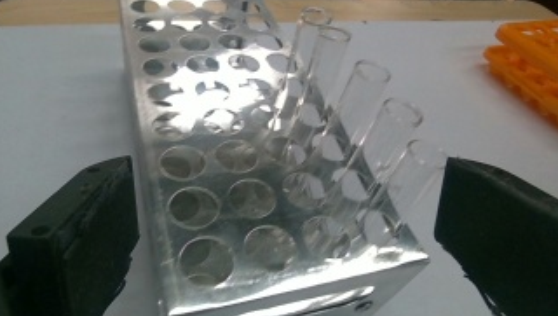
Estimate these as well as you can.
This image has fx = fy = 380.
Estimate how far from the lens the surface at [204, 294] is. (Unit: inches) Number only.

5

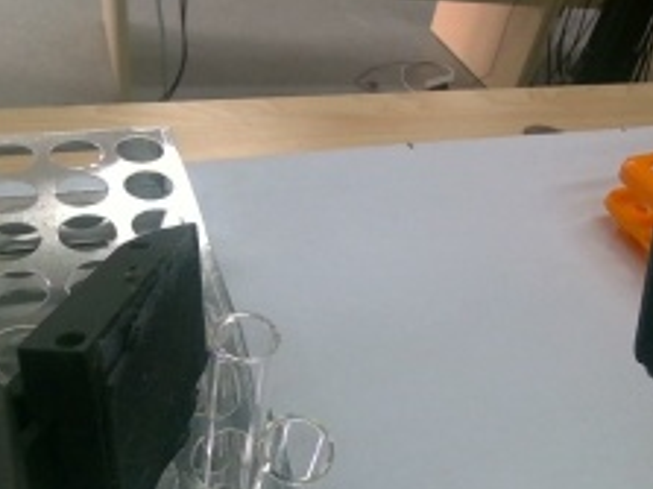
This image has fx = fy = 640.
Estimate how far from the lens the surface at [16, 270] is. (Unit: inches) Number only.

8

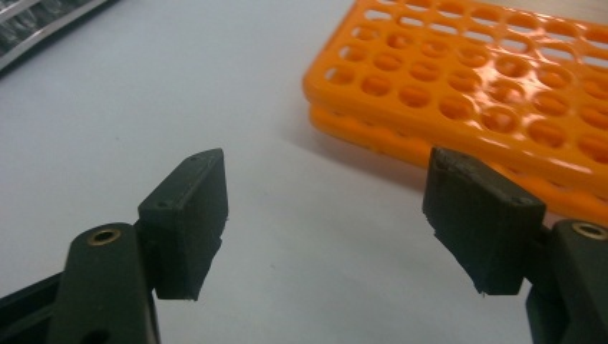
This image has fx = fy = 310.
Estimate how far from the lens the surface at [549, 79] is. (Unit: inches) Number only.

7

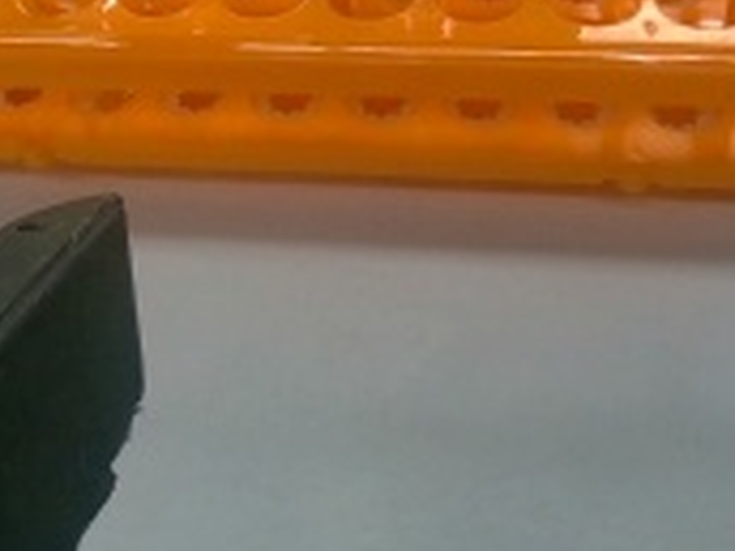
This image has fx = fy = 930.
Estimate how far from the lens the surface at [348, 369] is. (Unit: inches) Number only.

8

